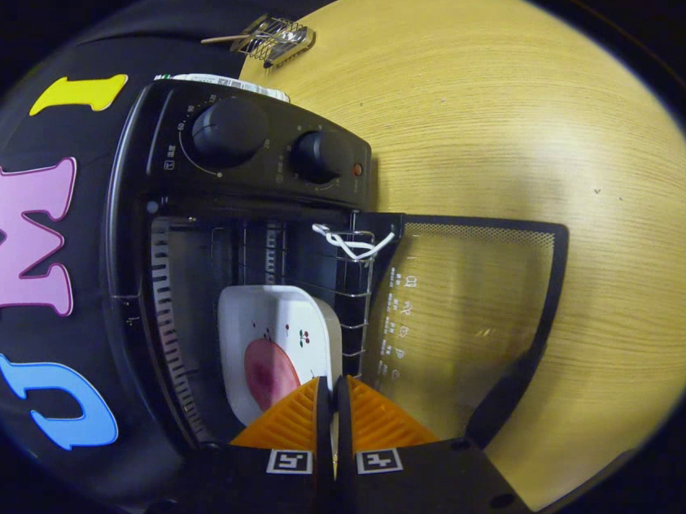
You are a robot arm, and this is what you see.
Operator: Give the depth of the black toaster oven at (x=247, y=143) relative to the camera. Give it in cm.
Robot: About 10.4cm
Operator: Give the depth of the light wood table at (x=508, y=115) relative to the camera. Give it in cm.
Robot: About 14.9cm
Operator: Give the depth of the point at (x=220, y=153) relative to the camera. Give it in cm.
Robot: About 9.8cm
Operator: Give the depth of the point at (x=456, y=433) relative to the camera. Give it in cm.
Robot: About 18.0cm
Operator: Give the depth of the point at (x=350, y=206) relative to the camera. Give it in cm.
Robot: About 18.2cm
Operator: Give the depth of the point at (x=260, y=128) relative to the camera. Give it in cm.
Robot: About 10.7cm
